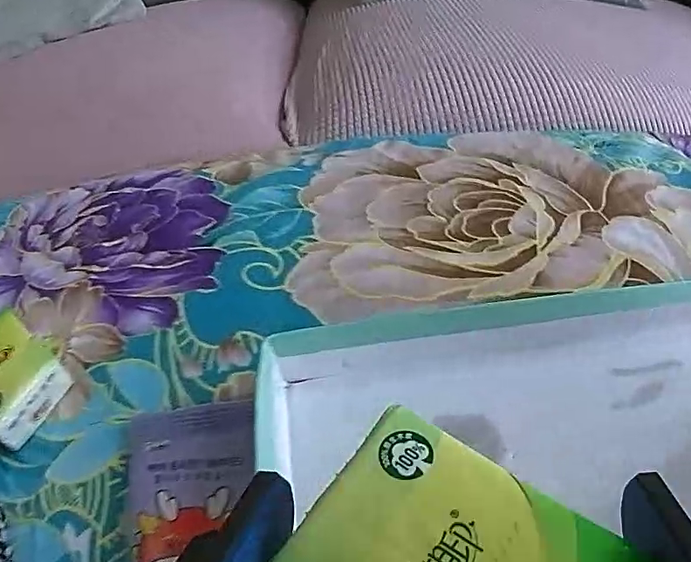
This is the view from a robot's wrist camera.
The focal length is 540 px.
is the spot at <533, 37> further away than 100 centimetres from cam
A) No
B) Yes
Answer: A
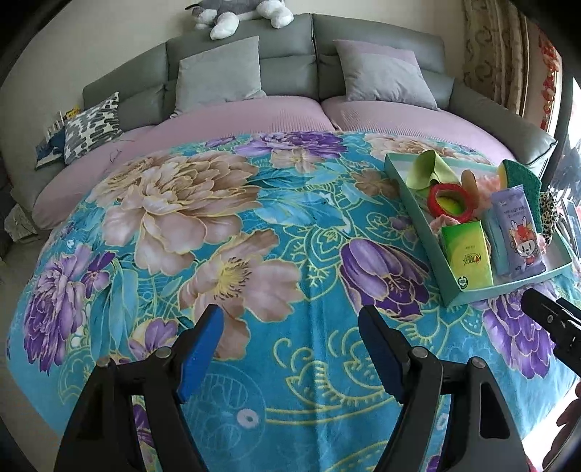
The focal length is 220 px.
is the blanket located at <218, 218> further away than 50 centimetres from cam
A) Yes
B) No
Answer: B
